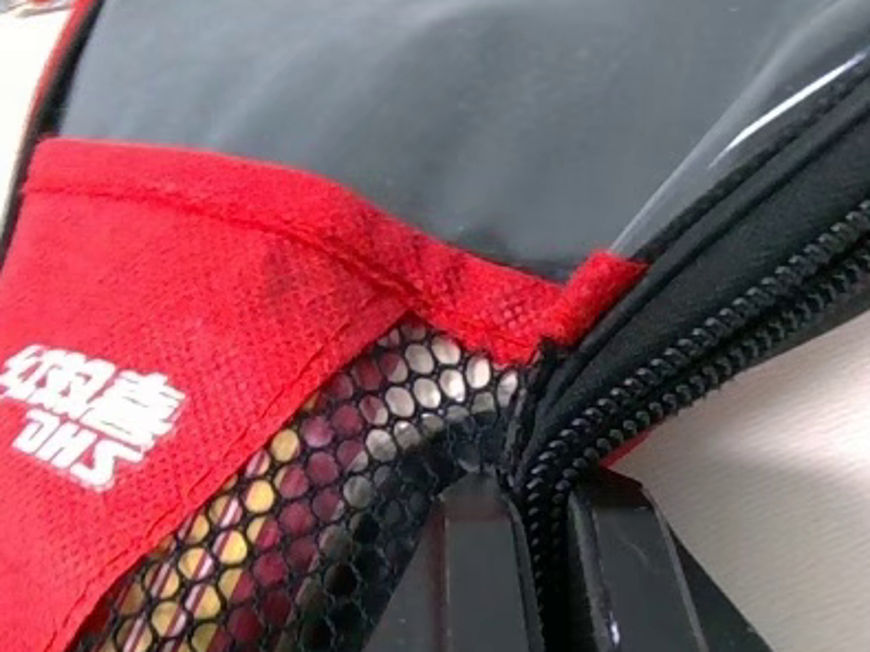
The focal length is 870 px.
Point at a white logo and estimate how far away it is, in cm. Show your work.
Pixel: (98, 415)
Edge pixels: (46, 462), (99, 360)
Span in the image = √((99 - 46)² + (462 - 360)²) = 115 px
Actual span ≈ 1.5 cm
Depth = focal length × actual span / span in the image = 870 × 1.5 / 115 = 11.3 cm
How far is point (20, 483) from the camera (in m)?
0.111
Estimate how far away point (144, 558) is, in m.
0.099
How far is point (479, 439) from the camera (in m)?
0.094
